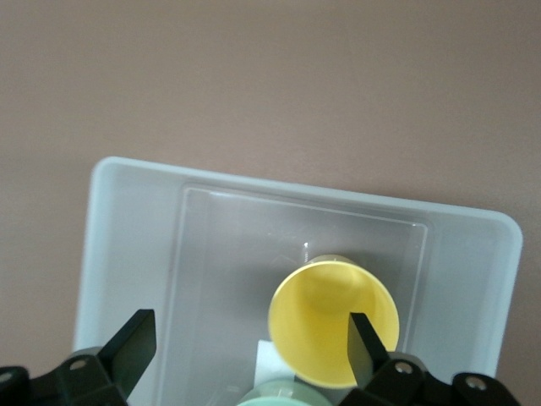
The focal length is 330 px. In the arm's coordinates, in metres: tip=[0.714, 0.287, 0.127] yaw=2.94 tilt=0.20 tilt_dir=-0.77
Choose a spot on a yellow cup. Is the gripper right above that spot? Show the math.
Yellow cup: at (313, 304)
Spot straight below the gripper: (267, 309)
Error right in the picture ≈ 0.023 m
Error up in the picture ≈ -0.018 m
Picture right, in the arm's axes = (cos(yaw), sin(yaw)) = (cos(2.94), sin(2.94)) = (-0.980, 0.200)
Picture up, in the arm's axes = (-sin(yaw), cos(yaw)) = (-0.200, -0.980)
Move = error right · picture right + error up · picture up = 0.023 · (-0.980, 0.200) + (-0.018) · (-0.200, -0.980) = (-0.019, 0.022) m
Goal = tip + move = (0.714, 0.287) + (-0.019, 0.022) = (0.695, 0.309) m
Distance to move = √((-0.019)² + 0.022²) = 0.029 m
Lined up (within 0.02 m)? 0.029 ≥ 0.02, so no
